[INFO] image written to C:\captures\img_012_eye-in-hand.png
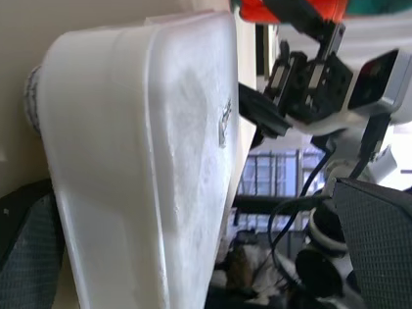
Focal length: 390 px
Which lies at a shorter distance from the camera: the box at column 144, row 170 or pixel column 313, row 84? The box at column 144, row 170.
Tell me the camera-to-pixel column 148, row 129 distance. 6.6 centimetres.
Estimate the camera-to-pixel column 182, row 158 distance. 7.8 centimetres.
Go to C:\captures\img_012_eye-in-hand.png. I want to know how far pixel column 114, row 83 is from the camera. 6.5 centimetres.
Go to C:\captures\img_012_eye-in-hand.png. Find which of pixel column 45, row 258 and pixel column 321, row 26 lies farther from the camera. Pixel column 321, row 26.
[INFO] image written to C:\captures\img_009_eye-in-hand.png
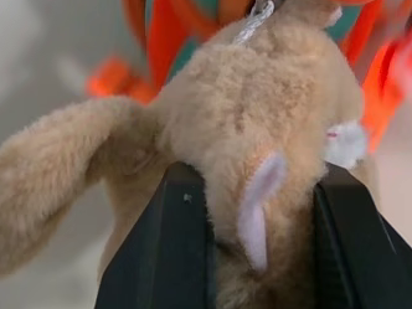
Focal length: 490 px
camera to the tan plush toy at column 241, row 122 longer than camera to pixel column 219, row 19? Nope.
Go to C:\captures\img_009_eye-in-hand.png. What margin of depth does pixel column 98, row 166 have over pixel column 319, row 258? 2.6 centimetres.
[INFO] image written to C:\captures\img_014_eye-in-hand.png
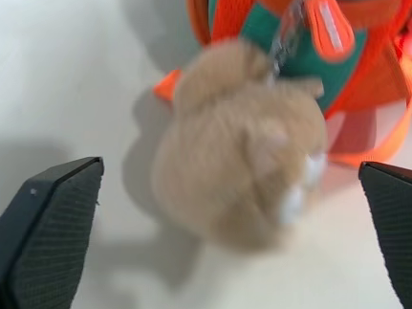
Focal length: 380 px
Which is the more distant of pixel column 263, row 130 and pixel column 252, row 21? Pixel column 252, row 21.
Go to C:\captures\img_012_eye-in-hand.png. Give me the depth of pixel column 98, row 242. 7.4 centimetres.
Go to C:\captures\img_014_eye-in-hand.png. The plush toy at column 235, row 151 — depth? 10.8 centimetres.
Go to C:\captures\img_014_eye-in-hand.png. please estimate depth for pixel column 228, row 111 11.2 centimetres.
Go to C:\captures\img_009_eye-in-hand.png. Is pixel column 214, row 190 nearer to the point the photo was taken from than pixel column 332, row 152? Yep.
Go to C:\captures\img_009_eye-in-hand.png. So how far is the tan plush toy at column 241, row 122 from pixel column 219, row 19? 6.0 centimetres.
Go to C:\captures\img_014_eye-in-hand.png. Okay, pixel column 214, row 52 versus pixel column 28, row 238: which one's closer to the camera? Pixel column 28, row 238.
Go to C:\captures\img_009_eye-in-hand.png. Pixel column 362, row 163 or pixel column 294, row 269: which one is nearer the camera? Pixel column 294, row 269.
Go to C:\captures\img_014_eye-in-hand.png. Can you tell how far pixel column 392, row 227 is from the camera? 8.9 centimetres.
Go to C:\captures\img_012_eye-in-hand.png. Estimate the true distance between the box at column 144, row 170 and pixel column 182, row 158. 1.2 centimetres.
